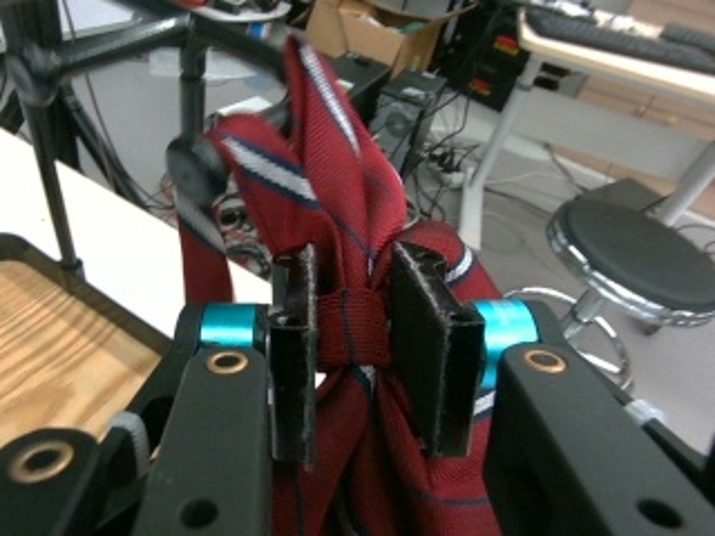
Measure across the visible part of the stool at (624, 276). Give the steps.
True size ≈ 26.4 cm
Endpoints: (582, 330), (666, 225)
Size in the image = √((666 − 582)² + (330 − 225)²) = 134 px
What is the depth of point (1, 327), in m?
0.259
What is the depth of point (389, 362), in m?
0.099
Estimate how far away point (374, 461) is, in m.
0.096
